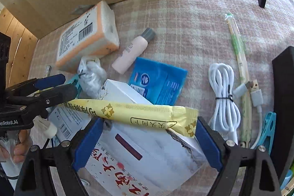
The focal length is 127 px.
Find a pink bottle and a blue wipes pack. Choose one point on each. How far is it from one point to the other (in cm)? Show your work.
Pink bottle: pixel (132, 50), depth ≈ 19.1 cm
Blue wipes pack: pixel (159, 81), depth ≈ 17.2 cm
Gap across the image ≈ 6.2 cm
Depth gap = 19.1 − 17.2 = 1.9 cm
Total distance = √(gap across the image² + depth gap²) = √(6.2² + 1.9²) = 6.5 cm
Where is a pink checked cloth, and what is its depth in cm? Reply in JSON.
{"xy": [198, 17], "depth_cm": 17.6}
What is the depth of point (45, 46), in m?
0.38
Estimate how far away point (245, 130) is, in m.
0.12
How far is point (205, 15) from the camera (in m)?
0.17
